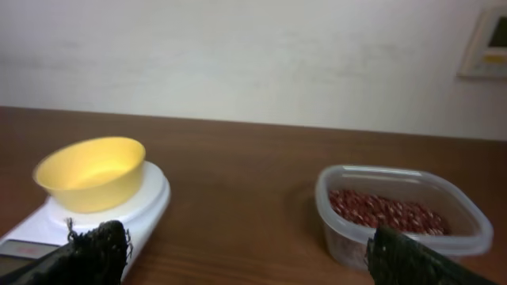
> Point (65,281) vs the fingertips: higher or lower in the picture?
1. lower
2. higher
1.
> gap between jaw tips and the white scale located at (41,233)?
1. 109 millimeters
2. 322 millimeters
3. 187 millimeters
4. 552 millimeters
2.
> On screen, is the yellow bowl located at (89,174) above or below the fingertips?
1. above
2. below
1.
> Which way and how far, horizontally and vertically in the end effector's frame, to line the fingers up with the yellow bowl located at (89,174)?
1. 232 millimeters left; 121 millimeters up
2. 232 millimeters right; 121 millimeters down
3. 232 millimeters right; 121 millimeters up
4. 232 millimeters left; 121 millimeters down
4.
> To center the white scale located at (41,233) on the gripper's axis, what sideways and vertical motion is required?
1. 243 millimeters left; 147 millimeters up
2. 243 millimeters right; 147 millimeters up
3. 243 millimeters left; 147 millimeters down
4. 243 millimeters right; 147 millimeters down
3.
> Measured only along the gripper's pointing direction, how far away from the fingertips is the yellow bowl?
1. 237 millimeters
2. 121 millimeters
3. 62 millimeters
1.
